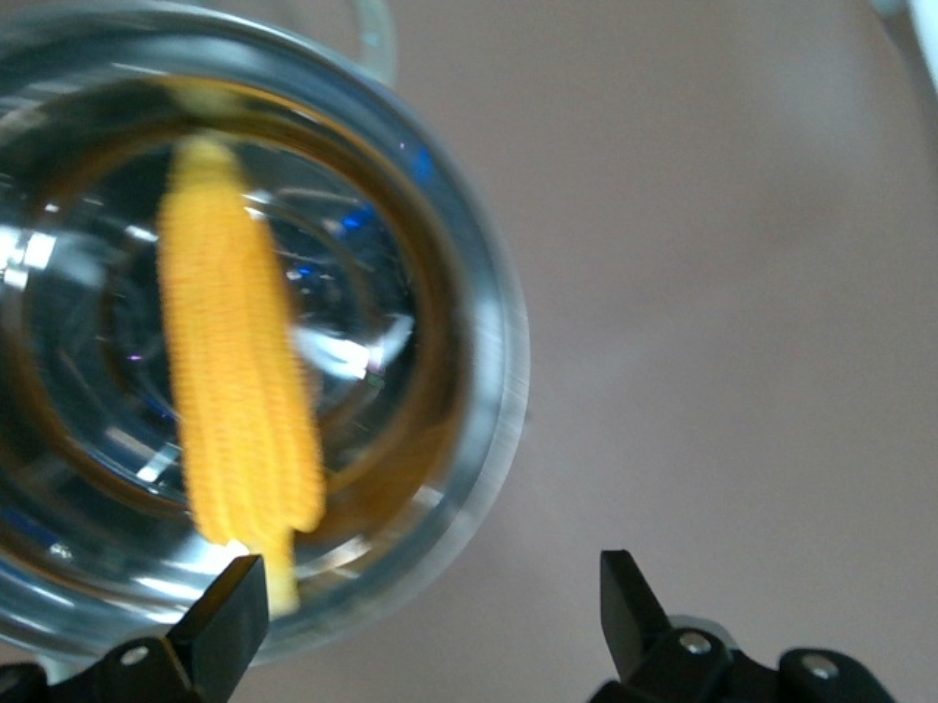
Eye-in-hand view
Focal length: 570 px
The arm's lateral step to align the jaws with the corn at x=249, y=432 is 86 mm left.
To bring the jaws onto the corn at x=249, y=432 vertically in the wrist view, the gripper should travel 15 mm up.
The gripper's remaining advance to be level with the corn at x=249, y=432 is 87 mm.
